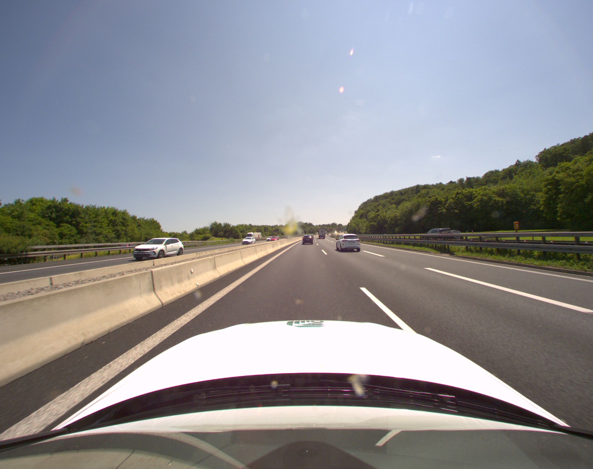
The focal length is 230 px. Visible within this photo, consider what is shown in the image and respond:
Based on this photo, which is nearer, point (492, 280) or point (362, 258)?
point (492, 280)

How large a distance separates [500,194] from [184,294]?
99.0 meters

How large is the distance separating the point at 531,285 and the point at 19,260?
27898 mm

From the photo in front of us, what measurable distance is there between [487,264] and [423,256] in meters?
4.57

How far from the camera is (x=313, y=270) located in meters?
10.0

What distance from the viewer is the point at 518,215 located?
71.8 m

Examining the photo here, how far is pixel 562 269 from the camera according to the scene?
9.10m

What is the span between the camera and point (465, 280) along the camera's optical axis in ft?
24.2

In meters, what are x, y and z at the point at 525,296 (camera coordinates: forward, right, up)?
(5.43, 5.57, -1.47)

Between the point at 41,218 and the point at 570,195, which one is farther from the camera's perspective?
the point at 41,218

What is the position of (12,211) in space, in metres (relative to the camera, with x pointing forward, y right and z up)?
(43.34, -51.99, 4.24)

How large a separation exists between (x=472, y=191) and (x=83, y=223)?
112219mm

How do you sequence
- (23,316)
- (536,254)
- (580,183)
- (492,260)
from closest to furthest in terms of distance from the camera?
(23,316) < (536,254) < (492,260) < (580,183)

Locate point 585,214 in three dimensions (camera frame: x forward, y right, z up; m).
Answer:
(32.45, 42.26, 2.84)

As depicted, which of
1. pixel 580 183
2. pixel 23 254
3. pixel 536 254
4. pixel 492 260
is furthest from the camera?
pixel 580 183

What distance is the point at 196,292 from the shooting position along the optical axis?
6.44 meters

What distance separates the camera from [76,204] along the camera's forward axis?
53538 millimetres

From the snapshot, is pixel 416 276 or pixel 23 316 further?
pixel 416 276

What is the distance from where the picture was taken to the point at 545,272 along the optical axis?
28.2 feet

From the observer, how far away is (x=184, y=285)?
6317 mm

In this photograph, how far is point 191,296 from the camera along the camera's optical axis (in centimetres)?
604

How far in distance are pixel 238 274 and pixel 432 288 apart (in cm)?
671

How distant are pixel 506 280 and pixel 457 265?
12.3 ft
